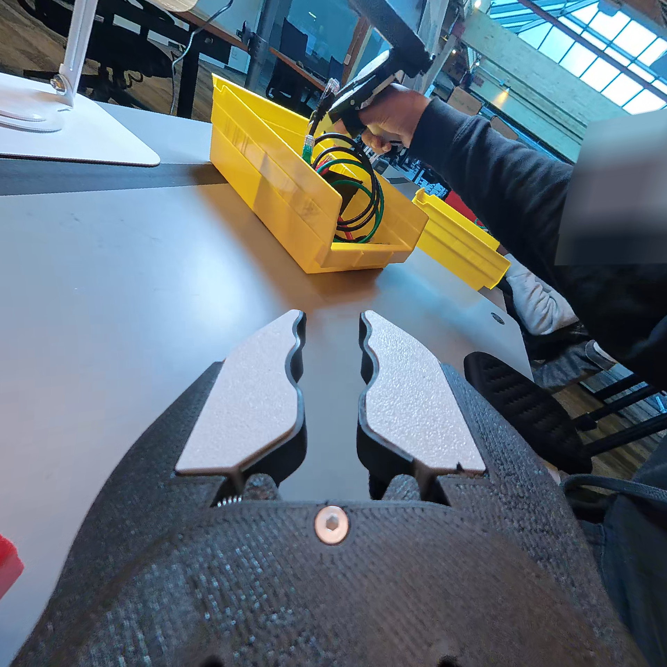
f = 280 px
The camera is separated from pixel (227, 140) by 38.2 centimetres.
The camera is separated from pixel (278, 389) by 8.3 centimetres.
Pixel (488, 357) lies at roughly 39.8 centimetres from the camera.
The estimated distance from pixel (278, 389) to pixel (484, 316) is 57.4 centimetres.
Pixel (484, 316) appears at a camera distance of 55.9 centimetres.
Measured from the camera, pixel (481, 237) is 83.3 centimetres away.
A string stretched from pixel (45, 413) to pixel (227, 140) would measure 38.8 centimetres.
